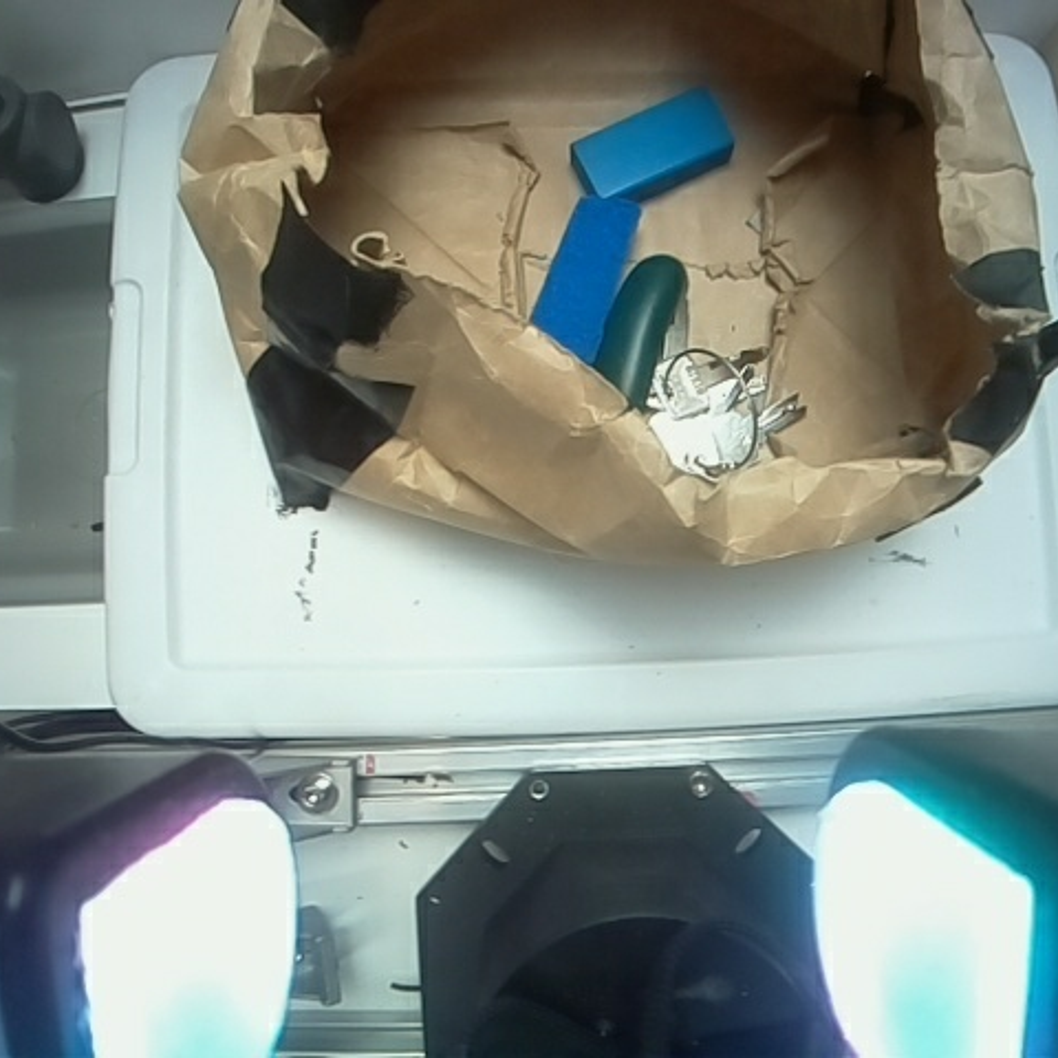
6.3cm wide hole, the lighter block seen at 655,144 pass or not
Yes.

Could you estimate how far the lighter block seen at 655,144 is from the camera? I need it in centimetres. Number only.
29.1

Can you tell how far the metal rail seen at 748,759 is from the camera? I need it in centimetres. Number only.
28.3

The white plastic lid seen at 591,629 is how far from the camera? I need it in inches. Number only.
11.1

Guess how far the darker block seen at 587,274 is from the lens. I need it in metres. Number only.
0.281

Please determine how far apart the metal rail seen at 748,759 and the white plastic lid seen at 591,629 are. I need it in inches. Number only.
3.2

